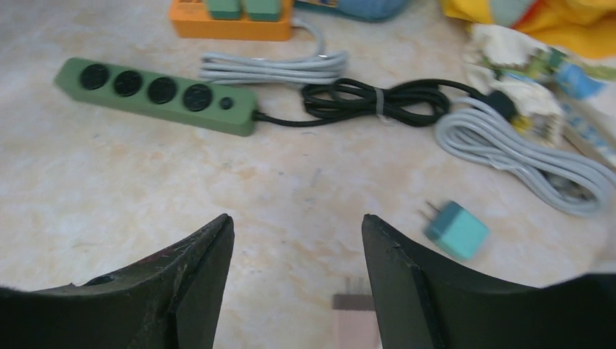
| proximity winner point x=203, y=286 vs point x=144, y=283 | Point x=144, y=283 |
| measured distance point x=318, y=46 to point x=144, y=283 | 15.5 inches |
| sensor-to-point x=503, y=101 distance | 12.9 inches |
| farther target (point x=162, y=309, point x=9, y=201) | Point x=9, y=201 |
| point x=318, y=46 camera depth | 16.1 inches |
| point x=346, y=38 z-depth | 16.3 inches |
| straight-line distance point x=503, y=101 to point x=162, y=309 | 14.5 inches |
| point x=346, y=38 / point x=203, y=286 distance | 15.4 inches |
